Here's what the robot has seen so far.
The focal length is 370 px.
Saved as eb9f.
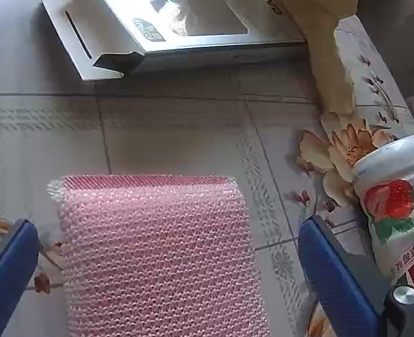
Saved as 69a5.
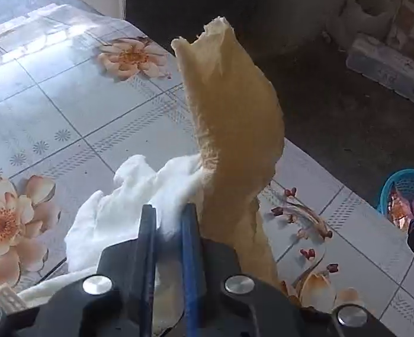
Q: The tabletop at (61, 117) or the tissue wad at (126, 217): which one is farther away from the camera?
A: tabletop
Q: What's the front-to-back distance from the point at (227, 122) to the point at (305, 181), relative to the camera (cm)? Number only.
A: 19.8
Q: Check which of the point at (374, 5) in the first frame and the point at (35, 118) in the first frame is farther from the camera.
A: point at (374, 5) in the first frame
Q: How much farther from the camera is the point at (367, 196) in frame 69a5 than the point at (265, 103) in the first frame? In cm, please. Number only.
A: 69.3
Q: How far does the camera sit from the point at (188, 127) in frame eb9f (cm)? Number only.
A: 20.6
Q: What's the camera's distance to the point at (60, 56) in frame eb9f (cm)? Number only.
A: 18.4
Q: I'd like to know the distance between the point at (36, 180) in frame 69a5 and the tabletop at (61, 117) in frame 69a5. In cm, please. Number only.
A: 7.5
